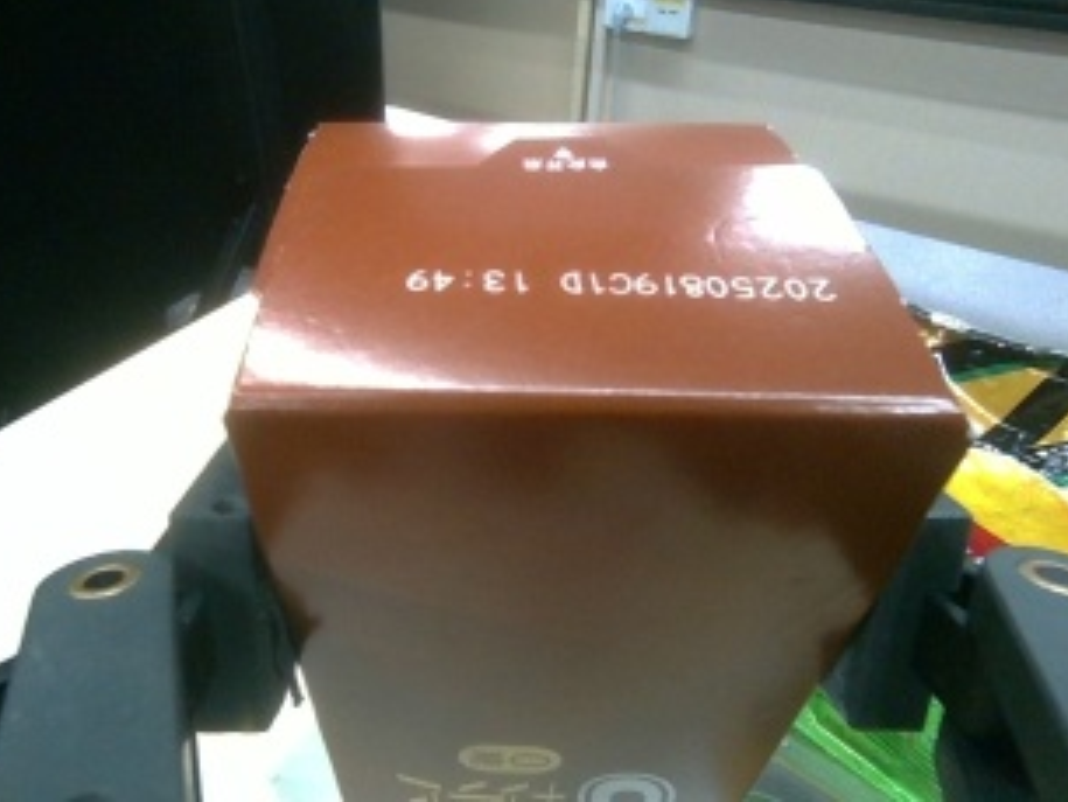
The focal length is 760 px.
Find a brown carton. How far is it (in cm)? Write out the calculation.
Pixel: (583, 488)
Edges: (239, 460), (957, 460)
Size in pixels = 957 - 239 = 718 px
Actual size ≈ 5.7 cm
Depth = focal length · actual size / size in pixels = 760 · 5.7 / 718 = 6.0 cm
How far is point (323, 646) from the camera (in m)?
0.08
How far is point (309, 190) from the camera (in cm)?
7.7
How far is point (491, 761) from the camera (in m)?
0.09
